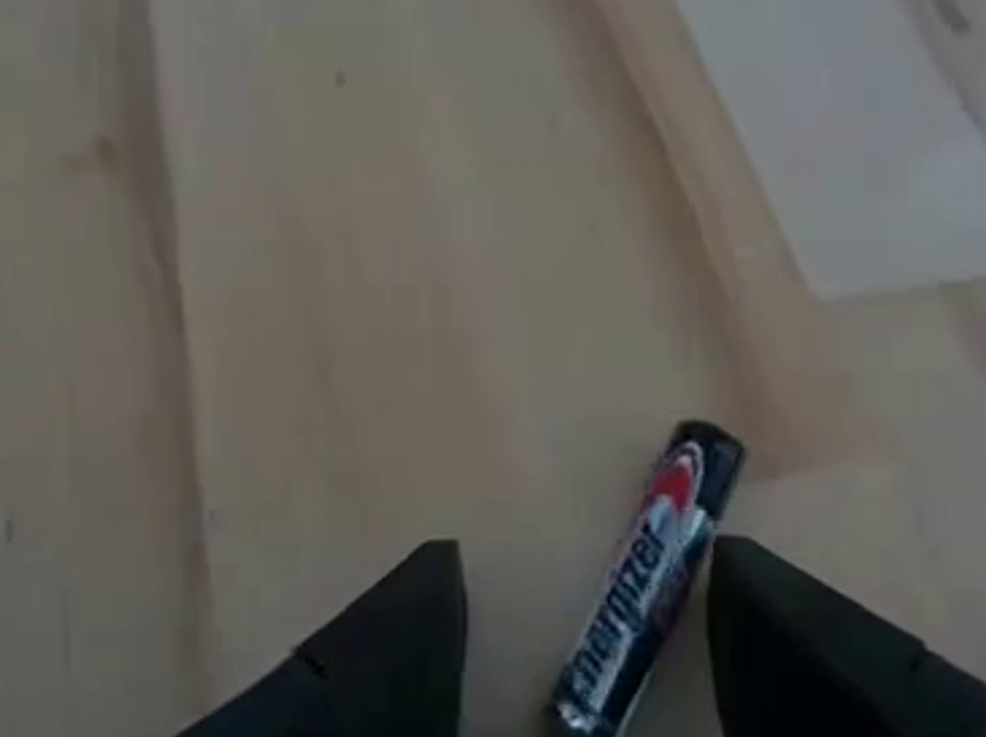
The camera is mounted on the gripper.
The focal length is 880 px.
alignment move for the battery seen at column 603, row 678 (metres)?

right: 0.003m, down: 0.008m

